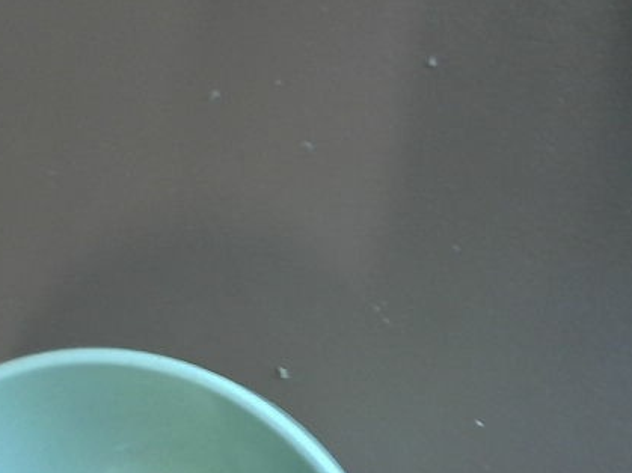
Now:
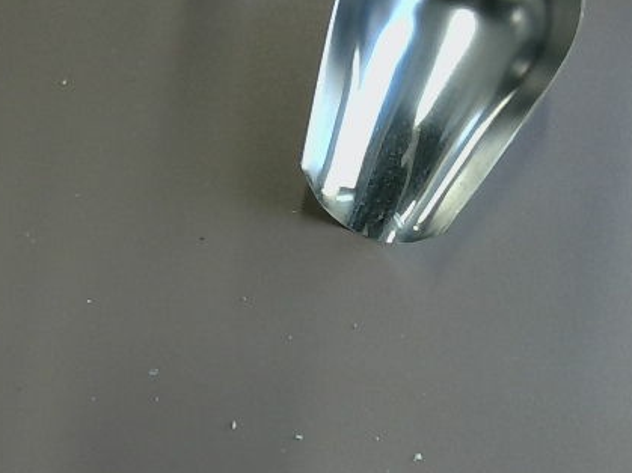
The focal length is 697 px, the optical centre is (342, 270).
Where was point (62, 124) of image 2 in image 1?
[433, 132]
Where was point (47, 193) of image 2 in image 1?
[409, 244]
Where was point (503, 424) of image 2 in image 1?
out of view
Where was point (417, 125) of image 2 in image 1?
out of view
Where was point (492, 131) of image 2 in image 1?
out of view
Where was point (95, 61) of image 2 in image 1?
[487, 27]
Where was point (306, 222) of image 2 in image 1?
out of view
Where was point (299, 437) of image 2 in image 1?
out of view
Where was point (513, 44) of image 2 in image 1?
out of view
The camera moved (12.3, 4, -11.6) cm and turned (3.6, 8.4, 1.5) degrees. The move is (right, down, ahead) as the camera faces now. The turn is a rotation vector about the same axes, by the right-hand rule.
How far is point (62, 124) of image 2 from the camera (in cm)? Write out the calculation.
Match in image 1: (433, 132)
Lens distortion: small
With the camera's turn undone = (433, 132) rotated by (-3.6, -8.4, -1.5) degrees = (327, 177)
Shift in x = 327 - 62 = 265 px
Pixels from centre = 327 - 342 = -15 px
Depth = (focal length * move right - pixels from centre * move ahead) / shift = (697 * 12.3 - (-15) * (-11.6)) / 265 = (8573.1 - 174) / 265 = 8399.1 / 265 = 31.7 cm
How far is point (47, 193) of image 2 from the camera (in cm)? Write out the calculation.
Match in image 1: (409, 244)
Lens distortion: small
With the camera's turn undone = (409, 244) rotated by (-3.6, -8.4, -1.5) degrees = (306, 287)
Shift in x = 306 - 47 = 259 px
Pixels from centre = 306 - 342 = -36 px
Depth = (focal length * move right - pixels from centre * move ahead) / shift = (697 * 12.3 - (-36) * (-11.6)) / 259 = (8573.1 - 417.6) / 259 = 8155.5 / 259 = 31.5 cm
